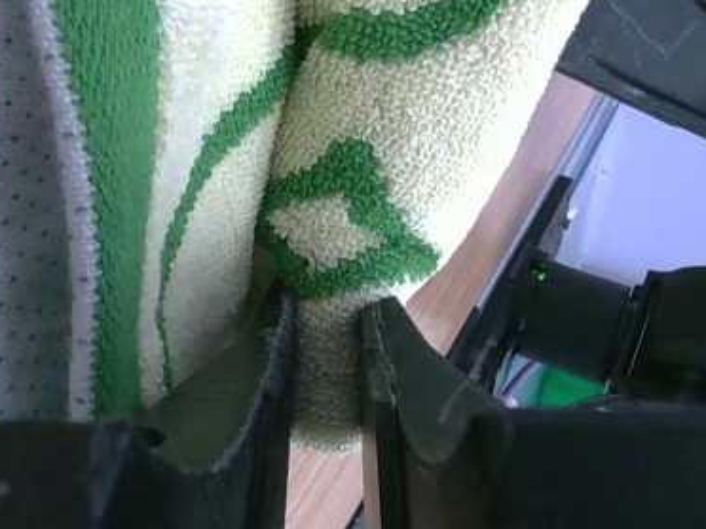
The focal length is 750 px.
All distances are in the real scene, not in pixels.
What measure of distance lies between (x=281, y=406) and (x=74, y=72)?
53mm

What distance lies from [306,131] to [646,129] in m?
0.639

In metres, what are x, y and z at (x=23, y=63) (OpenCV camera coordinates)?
(-0.036, -0.022, 0.079)

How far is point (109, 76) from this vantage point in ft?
0.261

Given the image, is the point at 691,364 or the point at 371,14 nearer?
the point at 371,14

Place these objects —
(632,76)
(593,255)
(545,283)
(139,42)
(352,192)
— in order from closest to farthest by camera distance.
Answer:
(139,42), (352,192), (632,76), (545,283), (593,255)

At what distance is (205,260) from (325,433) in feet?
0.147

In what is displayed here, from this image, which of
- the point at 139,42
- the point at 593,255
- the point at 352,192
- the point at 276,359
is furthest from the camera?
the point at 593,255

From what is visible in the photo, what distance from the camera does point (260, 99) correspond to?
0.118 meters

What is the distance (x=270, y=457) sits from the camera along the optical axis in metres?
0.089

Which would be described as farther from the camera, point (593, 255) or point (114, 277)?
point (593, 255)

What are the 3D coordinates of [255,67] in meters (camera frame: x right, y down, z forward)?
(-0.015, -0.031, 0.113)

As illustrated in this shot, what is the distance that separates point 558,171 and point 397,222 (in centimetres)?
42.1

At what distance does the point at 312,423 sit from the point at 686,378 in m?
0.311

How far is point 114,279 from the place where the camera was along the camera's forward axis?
0.291 feet

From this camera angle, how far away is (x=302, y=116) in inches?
4.89

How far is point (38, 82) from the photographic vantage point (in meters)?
0.081

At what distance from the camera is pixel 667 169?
69.9cm

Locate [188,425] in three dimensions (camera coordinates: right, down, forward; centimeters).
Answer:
(-1.7, 1.7, 7.8)

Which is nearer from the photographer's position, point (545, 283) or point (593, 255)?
point (545, 283)

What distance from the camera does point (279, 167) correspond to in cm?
12.8

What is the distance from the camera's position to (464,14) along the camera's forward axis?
11.1 cm

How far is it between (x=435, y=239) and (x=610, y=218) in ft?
2.206
